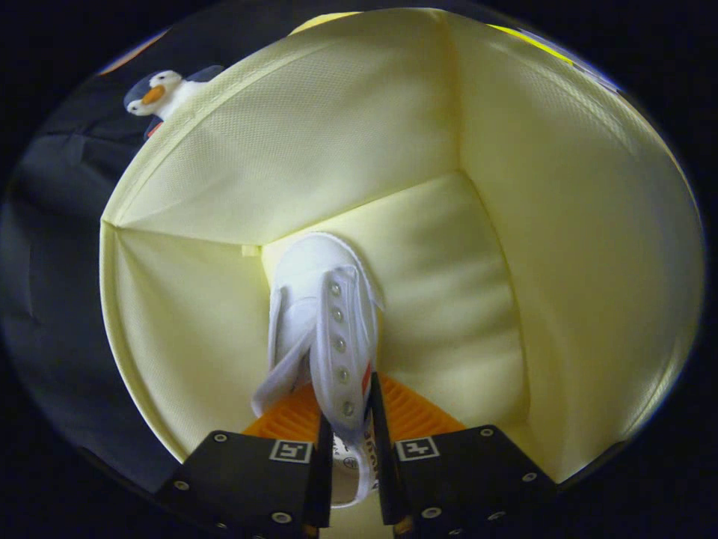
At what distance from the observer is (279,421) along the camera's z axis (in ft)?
0.261

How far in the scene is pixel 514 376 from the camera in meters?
0.163

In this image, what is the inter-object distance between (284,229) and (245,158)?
0.314 feet

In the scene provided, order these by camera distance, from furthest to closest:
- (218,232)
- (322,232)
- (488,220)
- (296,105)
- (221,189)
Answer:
(322,232) > (488,220) > (218,232) > (221,189) > (296,105)

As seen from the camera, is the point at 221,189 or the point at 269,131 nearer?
the point at 269,131

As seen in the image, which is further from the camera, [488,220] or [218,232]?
[488,220]

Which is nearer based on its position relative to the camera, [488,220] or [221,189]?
[221,189]

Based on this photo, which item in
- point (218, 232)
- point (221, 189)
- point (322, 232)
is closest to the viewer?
point (221, 189)

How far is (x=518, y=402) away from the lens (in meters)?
0.160

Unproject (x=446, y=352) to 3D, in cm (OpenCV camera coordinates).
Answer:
(7.1, 7.6, 17.9)

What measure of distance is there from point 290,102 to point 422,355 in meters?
0.205

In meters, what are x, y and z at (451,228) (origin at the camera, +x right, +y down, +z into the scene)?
(0.069, -0.035, 0.172)

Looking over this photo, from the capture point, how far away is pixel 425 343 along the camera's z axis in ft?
0.602

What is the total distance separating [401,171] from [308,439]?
17.4 cm

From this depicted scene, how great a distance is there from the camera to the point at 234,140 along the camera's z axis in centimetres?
7.7

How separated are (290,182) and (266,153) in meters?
0.031

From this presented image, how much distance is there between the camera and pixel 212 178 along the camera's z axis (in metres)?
0.093

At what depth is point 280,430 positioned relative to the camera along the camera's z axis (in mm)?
73

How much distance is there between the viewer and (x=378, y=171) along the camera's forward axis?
144mm

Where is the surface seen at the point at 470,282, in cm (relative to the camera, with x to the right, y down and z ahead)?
(8.4, 1.1, 17.2)

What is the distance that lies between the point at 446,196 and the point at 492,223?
0.042 meters

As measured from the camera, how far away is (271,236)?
188 mm

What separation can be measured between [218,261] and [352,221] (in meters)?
0.107
